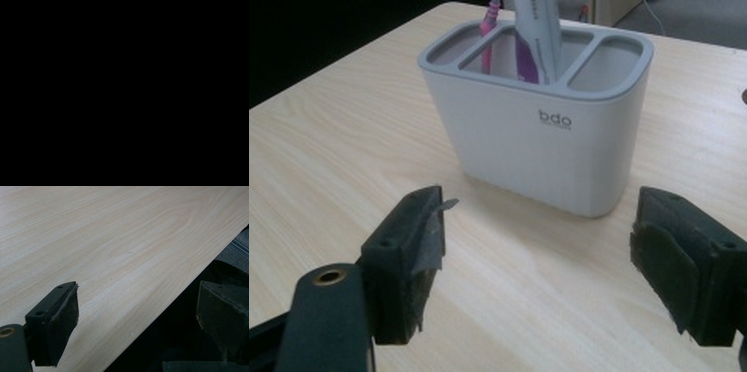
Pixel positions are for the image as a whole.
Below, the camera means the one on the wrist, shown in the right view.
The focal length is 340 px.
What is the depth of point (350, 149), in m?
0.367
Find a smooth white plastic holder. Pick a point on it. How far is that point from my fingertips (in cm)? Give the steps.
Where the fingertips would meet: at (535, 205), depth ≈ 11.2 cm
Smooth white plastic holder: at (545, 140), depth ≈ 21.1 cm
Ahead = object depth - fingertip depth = 21.1 - 11.2 = 9.9 cm
Right of the fingertips ≈ 1.4 cm
Down from the fingertips ≈ -3.5 cm
Total distance = sqrt(ahead^2 + right^2 + down^2) = sqrt(9.9^2 + 1.4^2 + (-3.5)^2) = 10.6 cm
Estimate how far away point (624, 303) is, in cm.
21.7
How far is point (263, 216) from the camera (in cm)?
31.9
